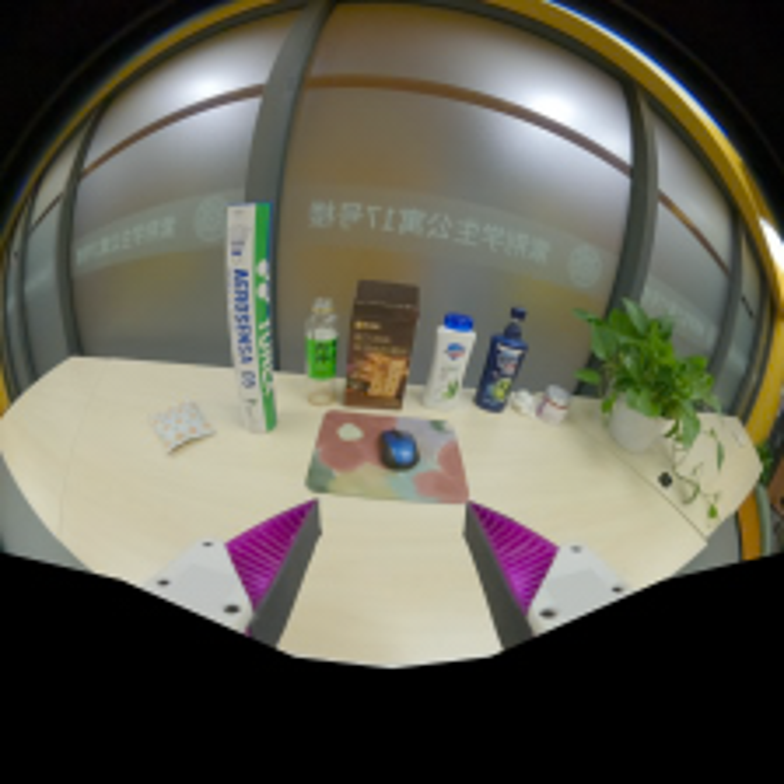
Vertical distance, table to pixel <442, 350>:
139 mm
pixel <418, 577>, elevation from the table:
0 mm
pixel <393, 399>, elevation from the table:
29 mm
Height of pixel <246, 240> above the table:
336 mm
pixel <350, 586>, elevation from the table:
0 mm
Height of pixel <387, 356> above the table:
124 mm
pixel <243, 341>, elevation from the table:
183 mm
